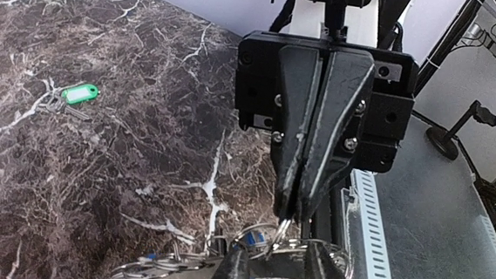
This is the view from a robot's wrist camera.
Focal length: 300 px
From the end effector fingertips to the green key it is 0.319 m.
